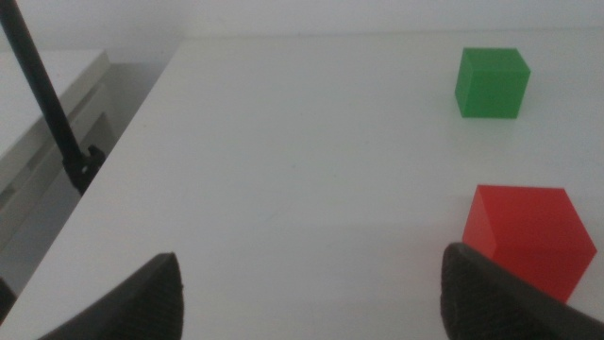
[request] Which object is farther from the gripper's fingertips in 3D space, the red cube near (528, 239) or the green cube near (491, 81)?
[reply] the green cube
[request] Picture-wise, does getting the red cube near (528, 239) to the dark rod near (47, 105) require moving it down or up?
[reply] up
[request] To back off from the dark rod near (47, 105), should the gripper slide right or left?
[reply] right
